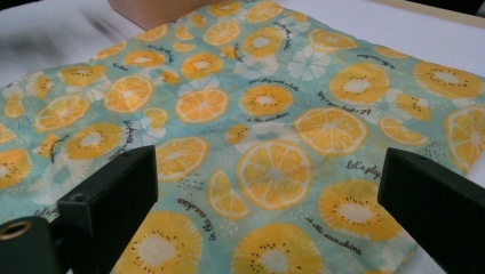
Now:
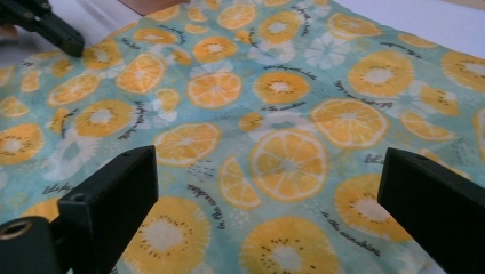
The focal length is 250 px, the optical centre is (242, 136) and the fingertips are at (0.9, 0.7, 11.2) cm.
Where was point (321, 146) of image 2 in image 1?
[305, 154]
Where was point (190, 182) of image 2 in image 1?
[180, 196]
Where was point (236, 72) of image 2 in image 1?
[222, 88]
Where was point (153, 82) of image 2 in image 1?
[142, 102]
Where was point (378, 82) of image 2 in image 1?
[357, 91]
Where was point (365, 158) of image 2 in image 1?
[346, 164]
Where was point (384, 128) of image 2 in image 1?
[364, 134]
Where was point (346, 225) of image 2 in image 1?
[329, 228]
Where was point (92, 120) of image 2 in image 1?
[82, 144]
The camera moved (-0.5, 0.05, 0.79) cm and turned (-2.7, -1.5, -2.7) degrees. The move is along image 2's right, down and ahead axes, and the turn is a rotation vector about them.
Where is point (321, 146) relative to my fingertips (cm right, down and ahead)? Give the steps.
Same point in image 1: (305, 154)
Lens distortion: small
Corrected for the turn = (305, 154) rotated by (2.7, 1.5, 2.7) degrees = (311, 145)
Shift in x = 311 - 321 = -10 px
Pixels from centre = 311 - 242 = 69 px
Depth = (focal length * move right - pixels from centre * move ahead) / shift = (250 * (-0.5) - 69 * 0.79) / (-10) = (-125 - 54.51) / (-10) = -179.51 / (-10) = 18.0 cm
Right of the camera = (x - centre x) * depth / focal length = (321 - 242) * 18.0 / 250 = 5.7 cm
Down from the camera = (y - centre y) * depth / focal length = (146 - 136) * 18.0 / 250 = 0.7 cm
Offset = (right, down, depth) - fingertips = (5.7, 0.7, 18.0) - (0.9, 0.7, 11.2) = (4.8, 0.0, 6.8) cm
Between the fingers? no
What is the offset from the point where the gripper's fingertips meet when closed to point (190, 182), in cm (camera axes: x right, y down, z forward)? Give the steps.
Same point in image 1: (180, 196)
Lens distortion: small
Corrected for the turn = (180, 196) rotated by (2.7, 1.5, 2.7) degrees = (185, 181)
Shift in x = 185 - 190 = -5 px, too small to triangulate
Estimated depth ≈ 16.5 cm
Right of the camera = (x - centre x) * depth / focal length = (190 - 242) * 16.5 / 250 = -3.4 cm
Down from the camera = (y - centre y) * depth / focal length = (182 - 136) * 16.5 / 250 = 3.0 cm
Offset = (right, down, depth) - fingertips = (-3.4, 3.0, 16.5) - (0.9, 0.7, 11.2) = (-4.3, 2.3, 5.3) cm
Between the fingers? no
